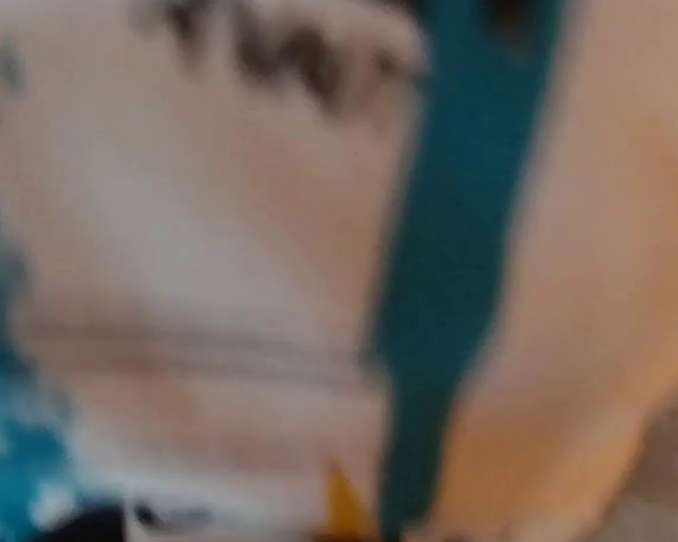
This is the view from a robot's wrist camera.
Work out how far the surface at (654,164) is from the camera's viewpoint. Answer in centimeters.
6.3 centimeters, roughly.
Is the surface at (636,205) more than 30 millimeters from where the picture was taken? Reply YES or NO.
YES
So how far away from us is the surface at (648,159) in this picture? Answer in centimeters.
Around 6.3 centimeters.
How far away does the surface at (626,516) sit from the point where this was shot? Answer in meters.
The camera is 0.083 meters from the surface at (626,516).
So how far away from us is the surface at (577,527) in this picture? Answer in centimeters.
It's roughly 8.5 centimeters from the lens.
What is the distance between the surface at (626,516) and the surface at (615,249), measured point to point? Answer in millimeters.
roughly 35 millimeters
